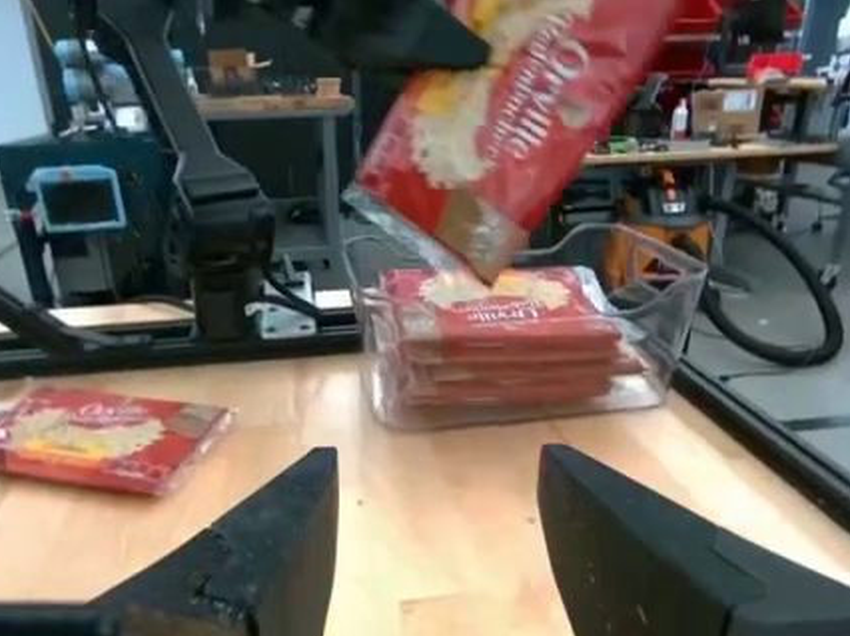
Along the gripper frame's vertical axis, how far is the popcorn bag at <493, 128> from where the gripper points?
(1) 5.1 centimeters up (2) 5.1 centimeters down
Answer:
1
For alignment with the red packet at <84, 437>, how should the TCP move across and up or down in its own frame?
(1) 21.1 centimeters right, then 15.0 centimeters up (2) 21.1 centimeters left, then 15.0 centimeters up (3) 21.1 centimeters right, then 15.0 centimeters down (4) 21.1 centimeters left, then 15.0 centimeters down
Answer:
4
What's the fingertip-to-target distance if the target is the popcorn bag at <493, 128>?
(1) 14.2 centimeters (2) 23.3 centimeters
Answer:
2
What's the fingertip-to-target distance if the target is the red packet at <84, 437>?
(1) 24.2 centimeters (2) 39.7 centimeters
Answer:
2
